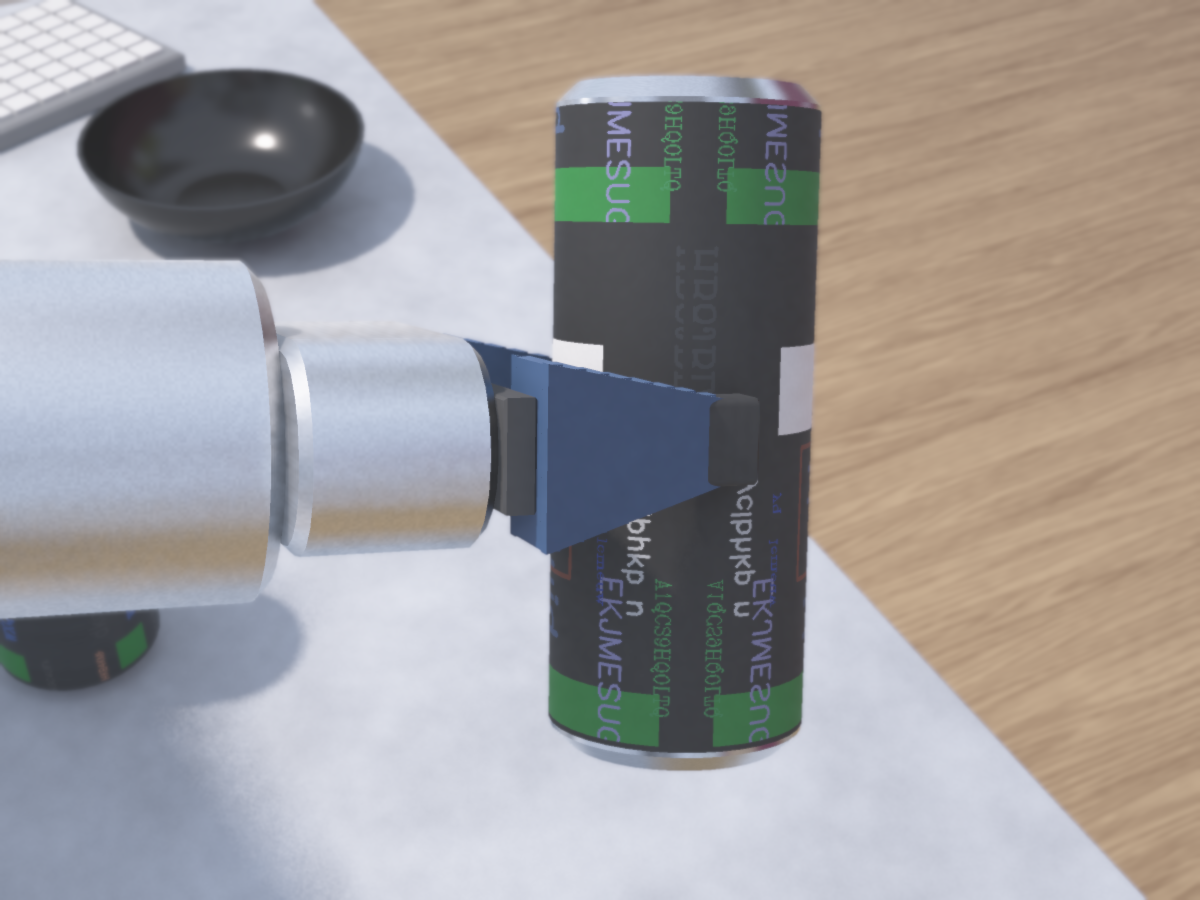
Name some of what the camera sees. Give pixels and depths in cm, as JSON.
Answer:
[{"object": "bowl", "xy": [222, 152], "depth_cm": 100.3}]

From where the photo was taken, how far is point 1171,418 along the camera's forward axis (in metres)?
2.132

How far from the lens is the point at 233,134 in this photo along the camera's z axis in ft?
3.302

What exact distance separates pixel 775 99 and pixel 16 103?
0.824 meters

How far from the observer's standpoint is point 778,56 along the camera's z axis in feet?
9.422

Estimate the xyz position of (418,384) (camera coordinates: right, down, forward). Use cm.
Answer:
(-3.1, -1.1, 28.4)

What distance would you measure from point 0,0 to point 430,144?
46.1cm

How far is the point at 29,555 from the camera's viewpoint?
0.277 meters

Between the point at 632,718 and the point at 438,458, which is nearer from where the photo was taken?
the point at 438,458

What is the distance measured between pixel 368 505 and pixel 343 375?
2.2 cm

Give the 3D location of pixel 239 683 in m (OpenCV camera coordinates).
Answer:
(-0.148, 0.096, 0.693)

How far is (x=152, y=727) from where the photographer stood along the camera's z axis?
0.674 m

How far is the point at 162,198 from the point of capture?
0.969 m

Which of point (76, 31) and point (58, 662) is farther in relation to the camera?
point (76, 31)

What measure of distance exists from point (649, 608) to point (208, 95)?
760 mm

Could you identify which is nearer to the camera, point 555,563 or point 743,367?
point 743,367

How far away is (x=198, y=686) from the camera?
0.691 meters

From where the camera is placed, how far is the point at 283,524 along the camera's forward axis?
292mm
